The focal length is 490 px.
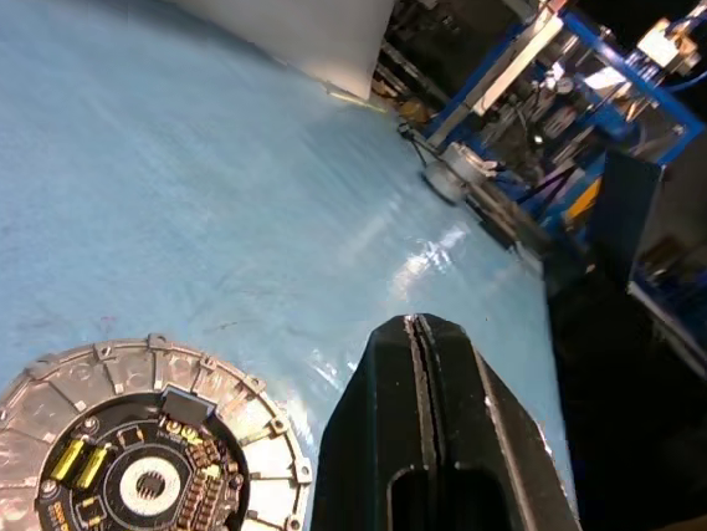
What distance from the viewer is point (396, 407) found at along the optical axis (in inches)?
2.77

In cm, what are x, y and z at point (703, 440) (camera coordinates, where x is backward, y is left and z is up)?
(-83.6, -61.7, -30.9)

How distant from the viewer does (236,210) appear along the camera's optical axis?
0.340 metres

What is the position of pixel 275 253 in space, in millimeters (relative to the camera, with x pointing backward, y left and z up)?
(-335, 53, 9)

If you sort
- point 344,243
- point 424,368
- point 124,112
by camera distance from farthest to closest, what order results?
point 344,243
point 124,112
point 424,368

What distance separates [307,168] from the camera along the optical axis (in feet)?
1.622

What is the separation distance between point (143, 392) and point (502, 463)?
0.134 m

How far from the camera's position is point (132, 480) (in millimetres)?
133

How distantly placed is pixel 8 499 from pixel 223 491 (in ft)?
0.170

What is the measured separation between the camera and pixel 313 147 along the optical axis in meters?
0.558

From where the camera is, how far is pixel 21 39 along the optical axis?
12.00 inches

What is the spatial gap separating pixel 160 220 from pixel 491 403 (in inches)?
9.50

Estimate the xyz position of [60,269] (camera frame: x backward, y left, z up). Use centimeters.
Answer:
(-20.3, 12.1, -0.2)

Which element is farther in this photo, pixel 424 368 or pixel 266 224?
pixel 266 224

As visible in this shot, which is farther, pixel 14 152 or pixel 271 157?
pixel 271 157

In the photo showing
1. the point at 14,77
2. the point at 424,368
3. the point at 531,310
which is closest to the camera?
the point at 424,368

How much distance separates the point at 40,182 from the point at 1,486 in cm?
15.8

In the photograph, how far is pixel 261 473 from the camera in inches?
6.09

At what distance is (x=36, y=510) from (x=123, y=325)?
94 millimetres

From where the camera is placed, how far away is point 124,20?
0.443 metres

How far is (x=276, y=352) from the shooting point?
10.25 inches

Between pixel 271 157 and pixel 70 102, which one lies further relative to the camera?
pixel 271 157

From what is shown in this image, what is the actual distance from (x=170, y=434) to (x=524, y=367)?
0.449 m
